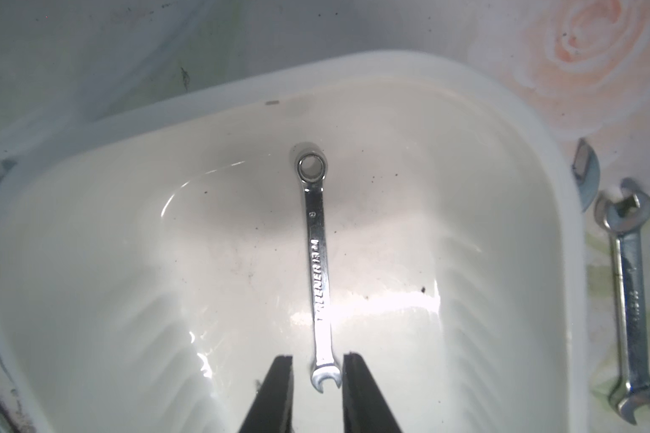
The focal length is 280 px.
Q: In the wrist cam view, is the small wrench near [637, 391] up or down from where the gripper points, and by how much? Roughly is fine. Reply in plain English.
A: Viewed through the wrist-mounted camera, the small wrench near [637, 391] is displaced vertically from the gripper's boresight by 7cm down.
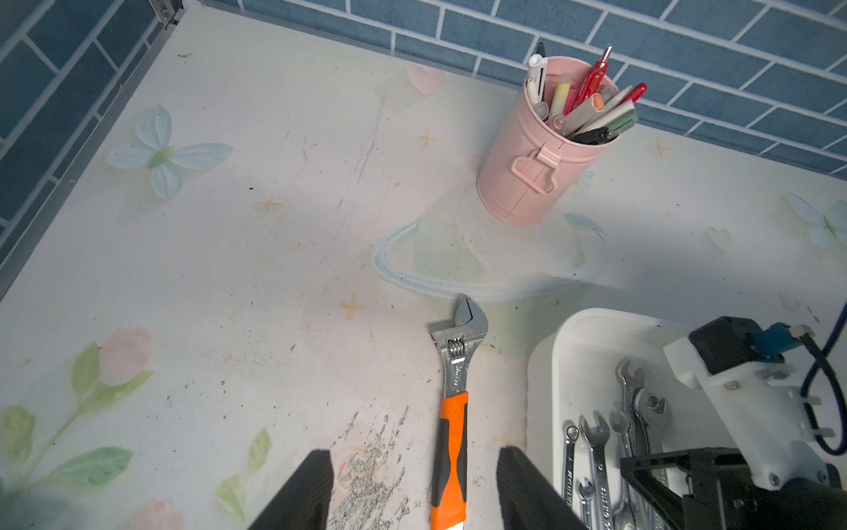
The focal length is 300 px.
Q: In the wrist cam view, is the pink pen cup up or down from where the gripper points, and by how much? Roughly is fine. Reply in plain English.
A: Viewed through the wrist-mounted camera, the pink pen cup is displaced vertically from the gripper's boresight by 5cm up.
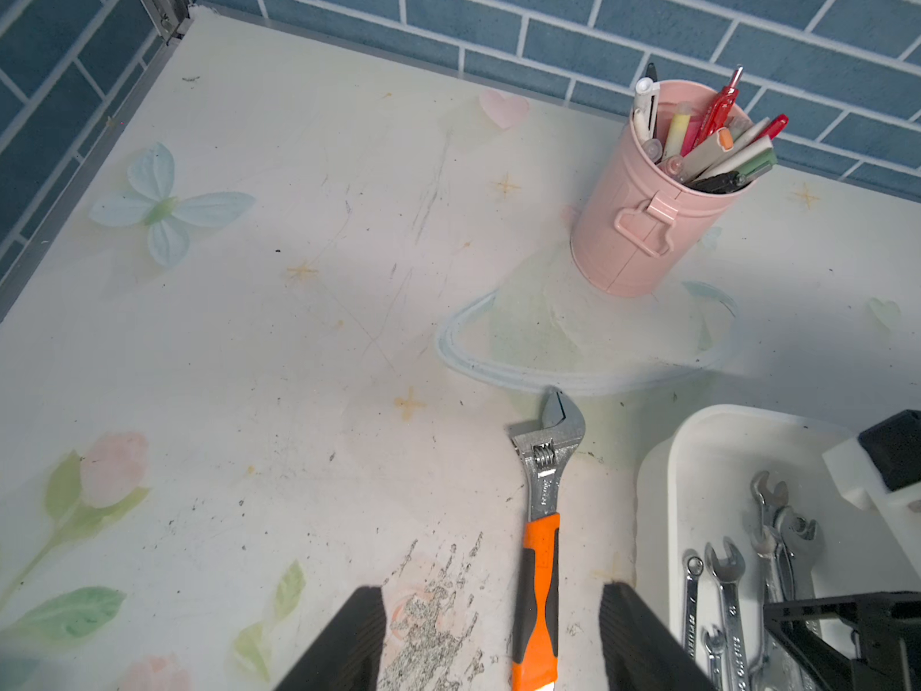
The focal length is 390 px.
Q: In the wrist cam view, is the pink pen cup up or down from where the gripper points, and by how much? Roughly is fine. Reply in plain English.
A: Viewed through the wrist-mounted camera, the pink pen cup is displaced vertically from the gripper's boresight by 5cm up.
